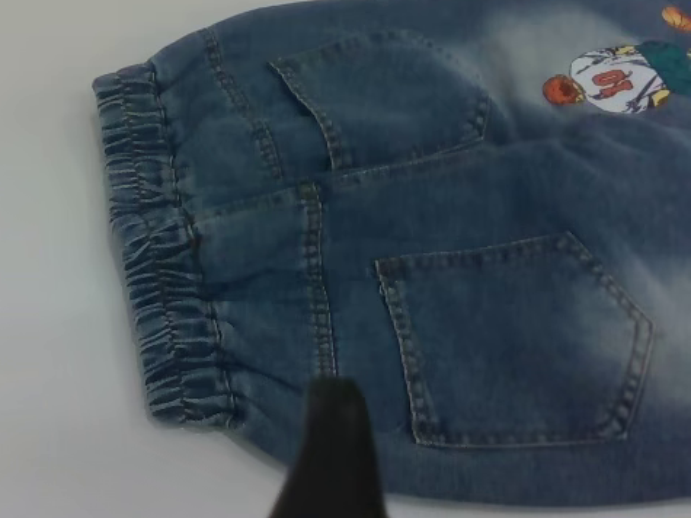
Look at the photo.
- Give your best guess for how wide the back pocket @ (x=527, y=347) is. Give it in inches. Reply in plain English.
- Measured across, the back pocket @ (x=527, y=347) comes to 5.2 inches.
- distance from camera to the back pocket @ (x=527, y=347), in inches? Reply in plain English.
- The camera depth at the back pocket @ (x=527, y=347) is 18.0 inches.
